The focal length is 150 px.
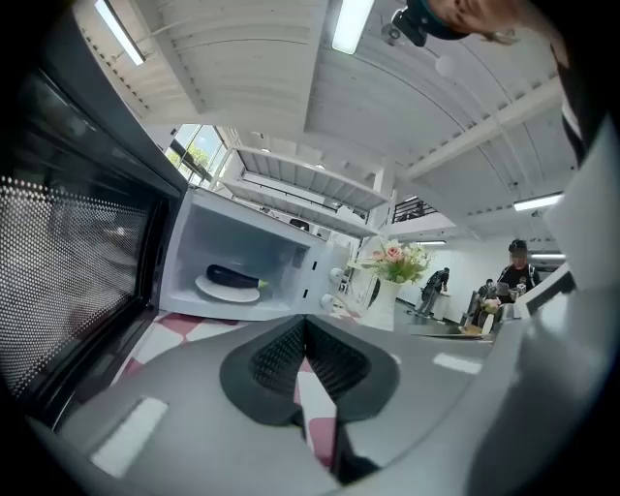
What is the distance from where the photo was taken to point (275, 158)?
1397 mm

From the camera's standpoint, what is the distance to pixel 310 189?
6.366 ft

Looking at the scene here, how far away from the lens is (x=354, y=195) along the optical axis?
172.5 cm

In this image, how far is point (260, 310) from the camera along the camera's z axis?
12.20 inches

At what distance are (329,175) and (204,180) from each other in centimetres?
489.1

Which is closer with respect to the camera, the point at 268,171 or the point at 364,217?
the point at 268,171

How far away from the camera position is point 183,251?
0.234 m

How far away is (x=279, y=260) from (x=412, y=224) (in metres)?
4.737

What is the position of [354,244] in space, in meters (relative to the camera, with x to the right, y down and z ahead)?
(0.699, 0.002, 2.201)

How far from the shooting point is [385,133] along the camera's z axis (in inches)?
64.06

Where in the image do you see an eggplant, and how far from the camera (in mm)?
(233, 275), 334 mm

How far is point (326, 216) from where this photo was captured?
1.539m

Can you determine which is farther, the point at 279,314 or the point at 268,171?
the point at 268,171

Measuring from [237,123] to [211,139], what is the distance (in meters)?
3.106

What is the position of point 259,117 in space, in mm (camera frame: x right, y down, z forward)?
(-785, -2010, 1816)

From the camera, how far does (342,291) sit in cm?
206.7

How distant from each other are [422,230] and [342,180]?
3.479m

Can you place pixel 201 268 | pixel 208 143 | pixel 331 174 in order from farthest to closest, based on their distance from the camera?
1. pixel 208 143
2. pixel 331 174
3. pixel 201 268
